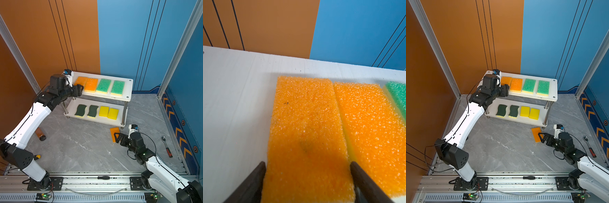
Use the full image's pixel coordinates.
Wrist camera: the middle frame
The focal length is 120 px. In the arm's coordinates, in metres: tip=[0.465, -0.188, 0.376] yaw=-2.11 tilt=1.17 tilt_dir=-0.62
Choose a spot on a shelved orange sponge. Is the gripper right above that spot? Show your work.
Shelved orange sponge: at (304, 117)
Where the gripper would land: (307, 169)
Error right in the picture ≈ -0.005 m
Error up in the picture ≈ 0.039 m
Picture right, in the arm's axes = (cos(yaw), sin(yaw)) = (cos(-2.11), sin(-2.11)) = (-0.513, -0.858)
Picture up, in the arm's axes = (-sin(yaw), cos(yaw)) = (0.858, -0.513)
Move = error right · picture right + error up · picture up = -0.005 · (-0.513, -0.858) + 0.039 · (0.858, -0.513) = (0.036, -0.016) m
New position = tip + move = (0.465, -0.188) + (0.036, -0.016) = (0.501, -0.204) m
Length of the move = √(0.036² + (-0.016)²) = 0.039 m
Lined up (within 0.02 m)? 0.039 ≥ 0.02, so no
